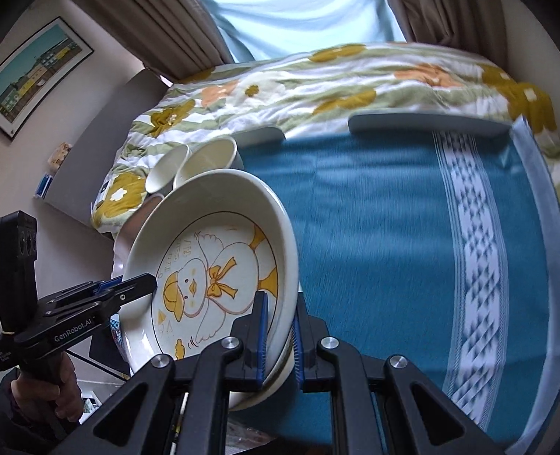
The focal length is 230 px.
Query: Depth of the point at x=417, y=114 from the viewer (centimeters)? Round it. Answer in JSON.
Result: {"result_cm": 23}
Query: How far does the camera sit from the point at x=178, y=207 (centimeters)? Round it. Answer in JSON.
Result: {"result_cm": 18}
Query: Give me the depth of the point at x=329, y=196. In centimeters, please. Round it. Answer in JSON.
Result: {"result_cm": 27}
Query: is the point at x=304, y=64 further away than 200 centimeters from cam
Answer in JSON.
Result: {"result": false}
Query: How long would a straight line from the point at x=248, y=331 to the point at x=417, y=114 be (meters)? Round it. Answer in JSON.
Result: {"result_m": 0.31}
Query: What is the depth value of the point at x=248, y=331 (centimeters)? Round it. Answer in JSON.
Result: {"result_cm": 8}
